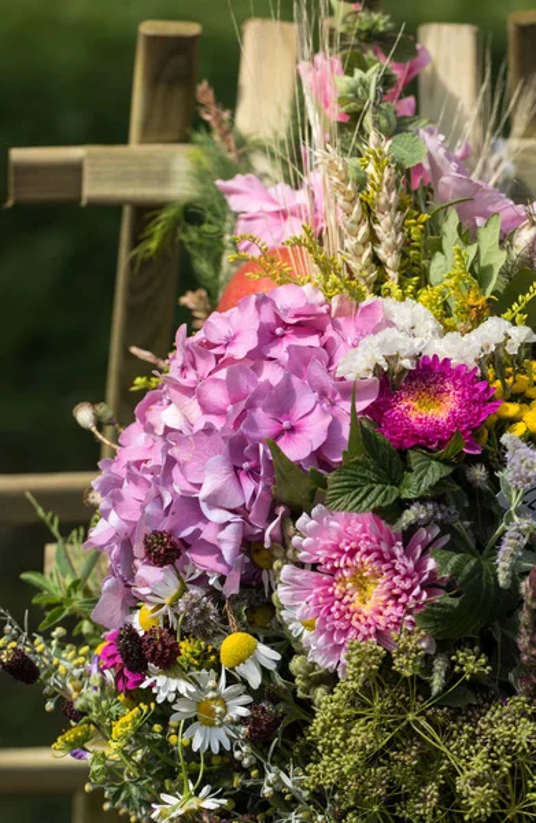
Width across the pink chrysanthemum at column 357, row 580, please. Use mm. 98 millimeters
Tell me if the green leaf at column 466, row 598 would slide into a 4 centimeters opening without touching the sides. no
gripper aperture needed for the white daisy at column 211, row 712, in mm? 50 millimeters
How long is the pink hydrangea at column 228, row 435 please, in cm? 25 centimeters
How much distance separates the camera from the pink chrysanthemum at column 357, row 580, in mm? 1135 millimeters
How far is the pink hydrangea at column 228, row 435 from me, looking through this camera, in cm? 117 centimeters
